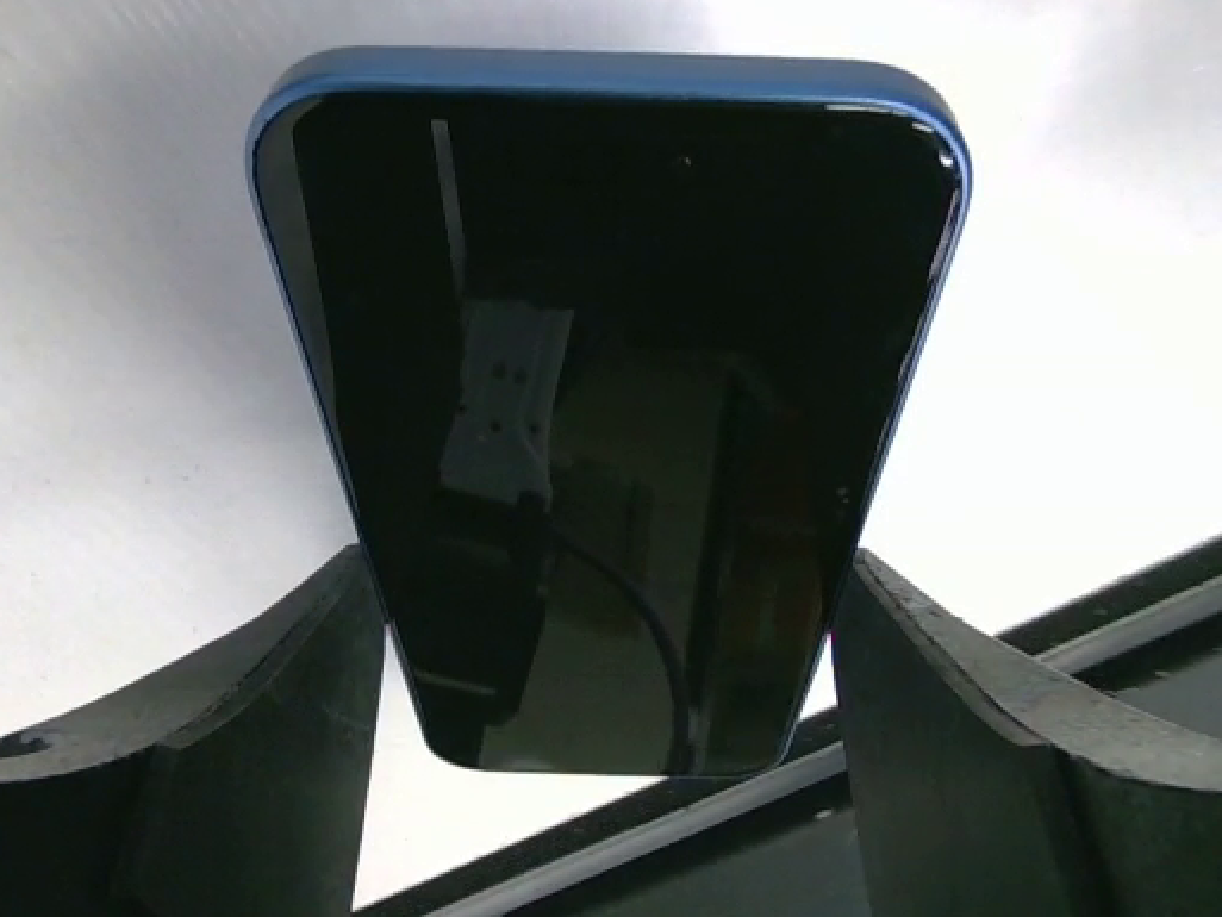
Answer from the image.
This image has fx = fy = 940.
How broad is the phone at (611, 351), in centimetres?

7

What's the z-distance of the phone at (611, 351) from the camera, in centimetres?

10

